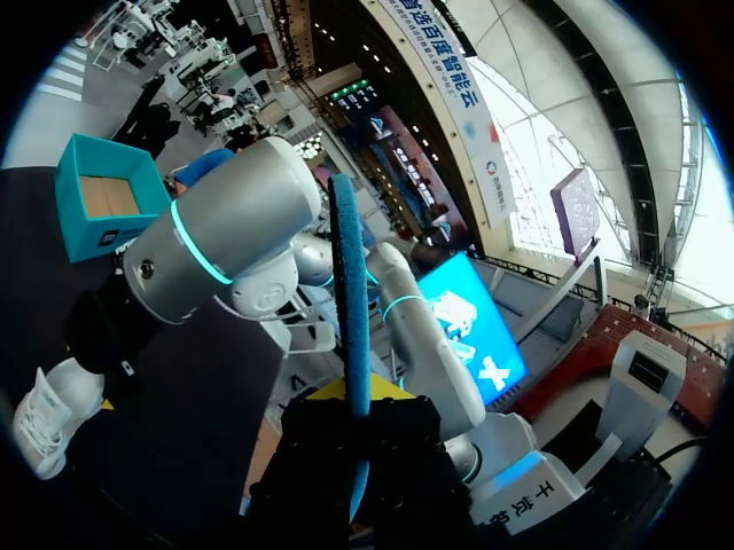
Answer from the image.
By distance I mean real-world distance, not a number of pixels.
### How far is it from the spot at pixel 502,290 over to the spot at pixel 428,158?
554.6 cm

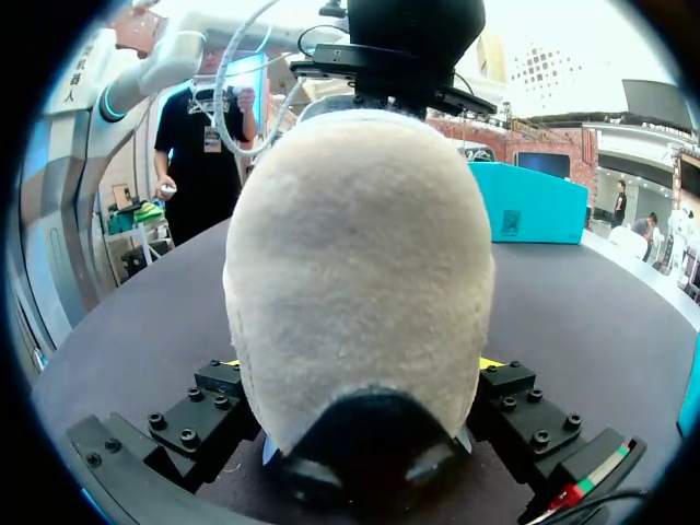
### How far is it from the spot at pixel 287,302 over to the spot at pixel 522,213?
43.6 cm

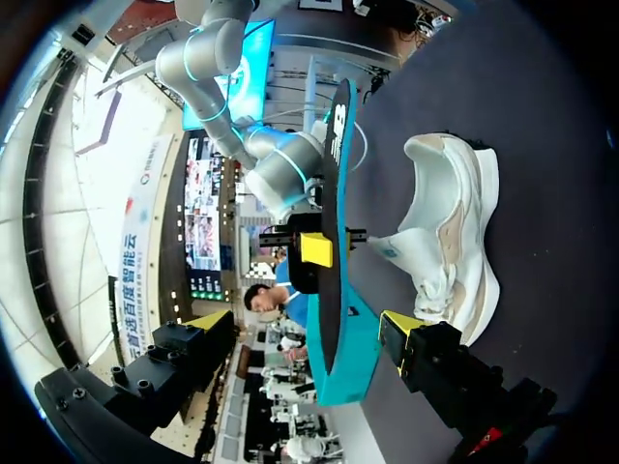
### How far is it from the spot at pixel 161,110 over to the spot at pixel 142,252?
523.8 cm

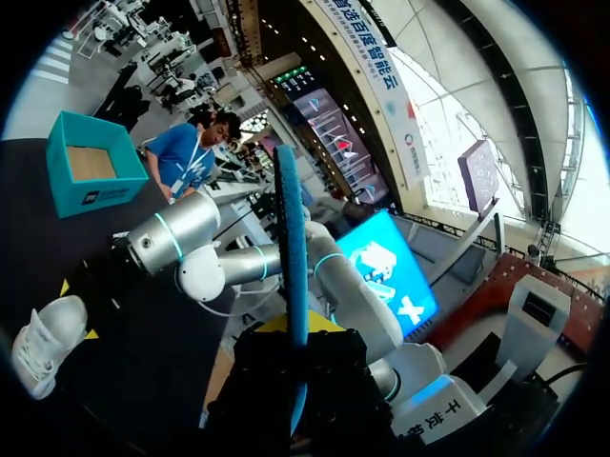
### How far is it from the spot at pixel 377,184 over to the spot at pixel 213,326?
748.9 cm

